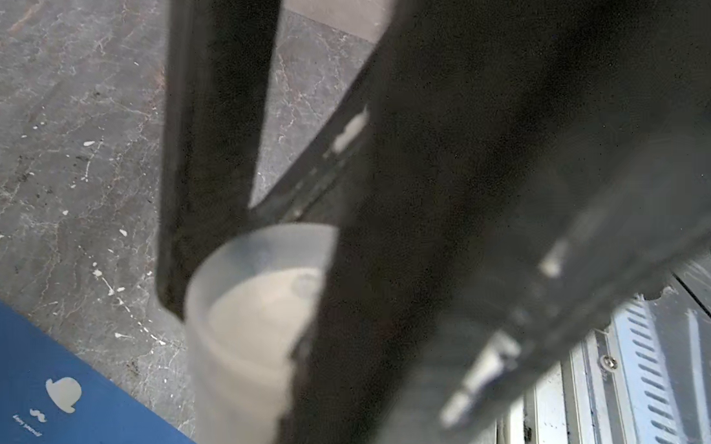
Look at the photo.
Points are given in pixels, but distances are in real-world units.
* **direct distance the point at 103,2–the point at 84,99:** 20.1 centimeters.
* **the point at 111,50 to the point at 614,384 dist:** 54.4 centimeters.
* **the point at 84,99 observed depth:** 37.8 centimeters.
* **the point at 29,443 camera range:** 19.6 centimeters.
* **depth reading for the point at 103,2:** 50.3 centimeters.
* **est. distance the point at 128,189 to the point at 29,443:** 18.3 centimeters.
